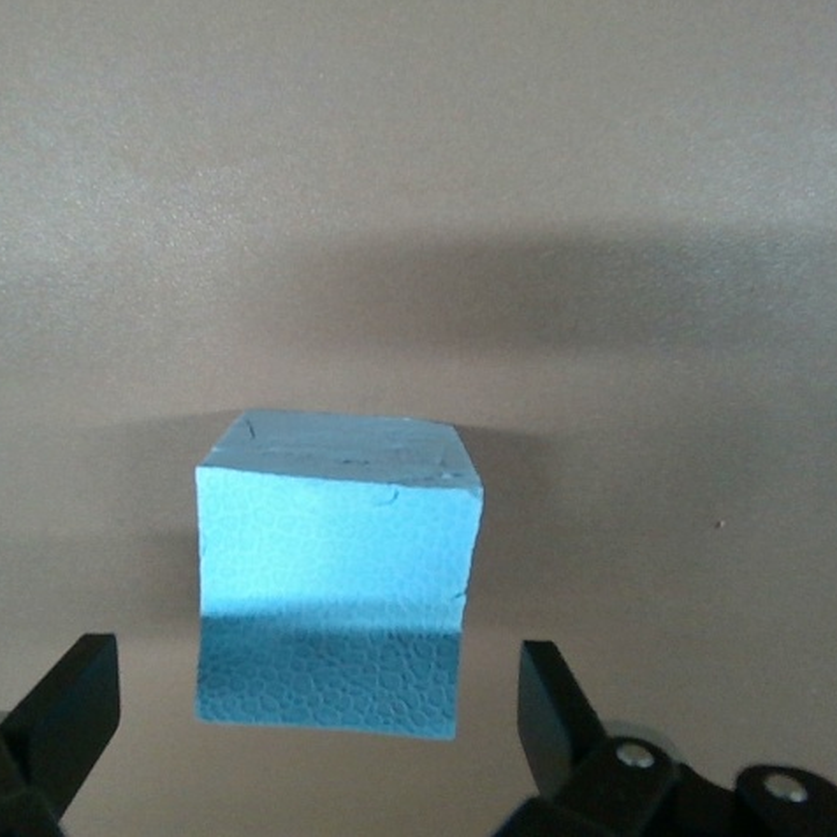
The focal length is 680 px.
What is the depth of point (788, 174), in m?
0.182
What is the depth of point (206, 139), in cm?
18.1
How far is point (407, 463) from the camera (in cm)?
15.0
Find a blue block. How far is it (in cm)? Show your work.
Position in the image: (340, 519)
Edge pixels: (201, 562), (466, 581)
Apparent size = √((466 - 201)² + (581 - 562)²) = 266 px
Actual size ≈ 5.3 cm
Distance from the camera = focal length · actual size / apparent size = 680 · 5.3 / 266 = 13.5 cm
